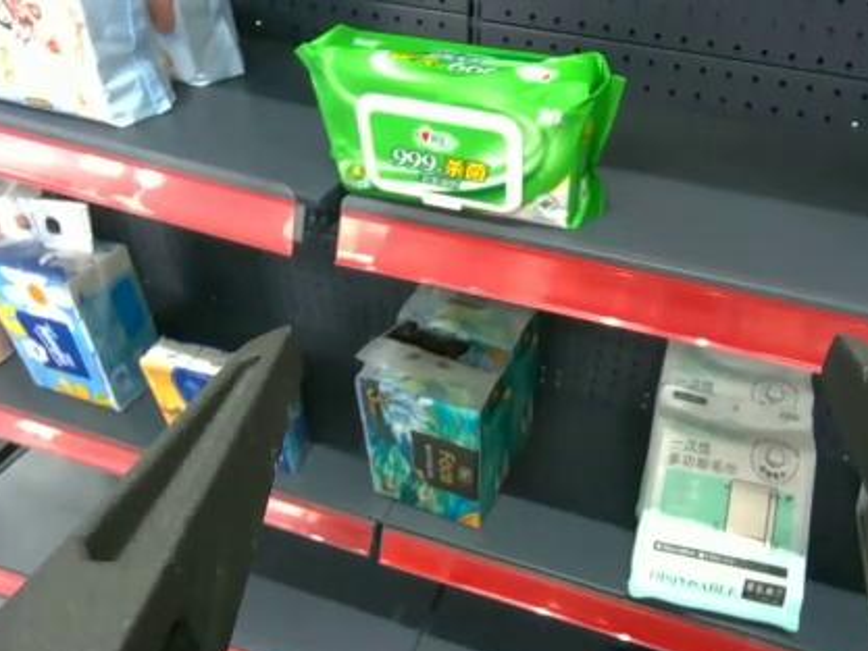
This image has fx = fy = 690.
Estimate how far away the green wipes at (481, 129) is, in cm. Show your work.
Physical size ≈ 18.9 cm
Endpoints: (321, 112), (607, 143)
Size in pixels = sqrt((607 - 321)^2 + (143 - 112)^2) = 288 px
Depth = focal length * physical size / size in pixels = 690 * 18.9 / 288 = 45.3 cm
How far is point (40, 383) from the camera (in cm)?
81.1
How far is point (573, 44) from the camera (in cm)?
64.0
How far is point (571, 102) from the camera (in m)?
0.411
